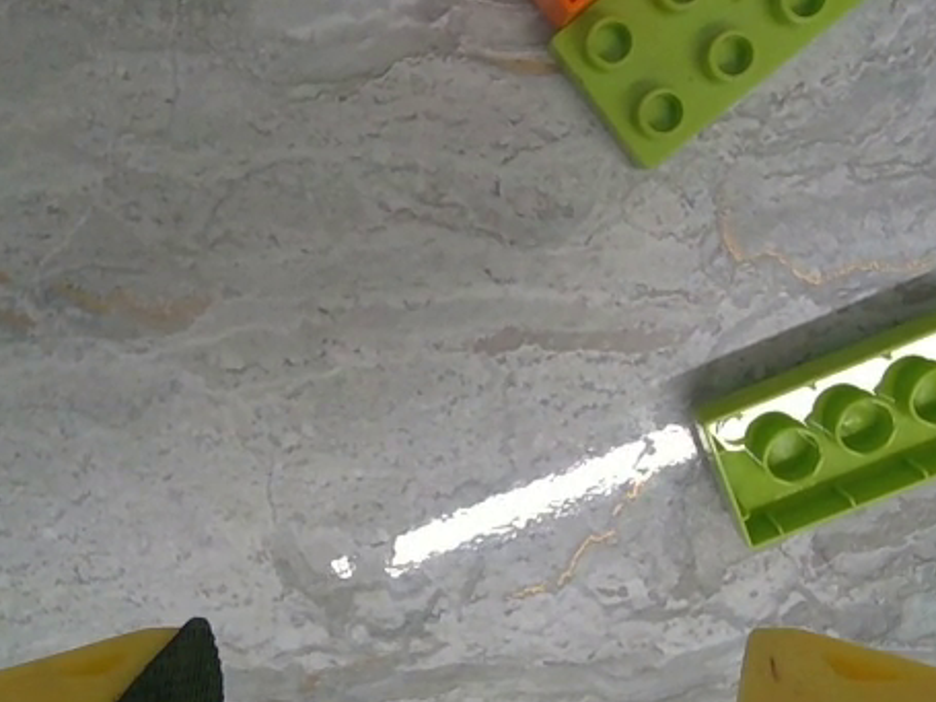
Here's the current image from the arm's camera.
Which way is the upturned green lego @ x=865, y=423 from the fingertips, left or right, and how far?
Looks like 8.3 centimetres to the right.
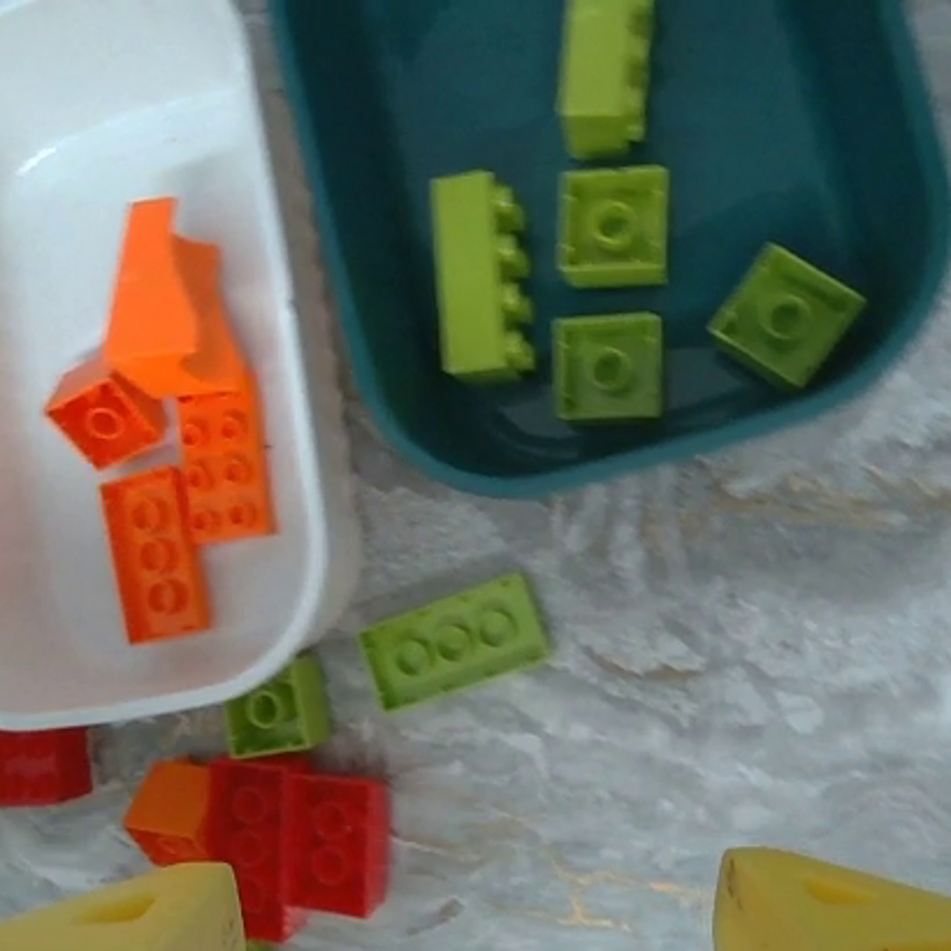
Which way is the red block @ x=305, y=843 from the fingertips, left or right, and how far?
Looks like 5.8 centimetres to the left.
